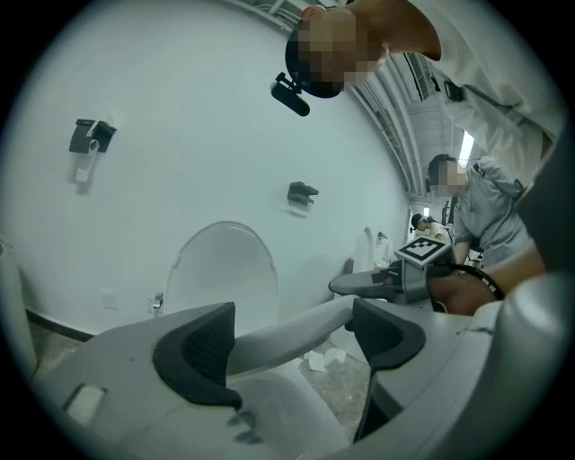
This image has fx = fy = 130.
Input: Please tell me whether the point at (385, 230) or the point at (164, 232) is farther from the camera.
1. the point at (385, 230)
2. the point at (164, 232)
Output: 1. the point at (385, 230)
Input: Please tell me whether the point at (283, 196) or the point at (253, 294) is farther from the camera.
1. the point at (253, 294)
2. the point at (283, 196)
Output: 2. the point at (283, 196)
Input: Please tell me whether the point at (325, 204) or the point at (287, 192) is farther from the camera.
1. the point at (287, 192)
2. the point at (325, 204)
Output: 2. the point at (325, 204)
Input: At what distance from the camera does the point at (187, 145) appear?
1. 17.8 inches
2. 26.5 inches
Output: 1. 17.8 inches
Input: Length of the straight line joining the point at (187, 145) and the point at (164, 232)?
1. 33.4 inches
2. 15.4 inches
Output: 2. 15.4 inches
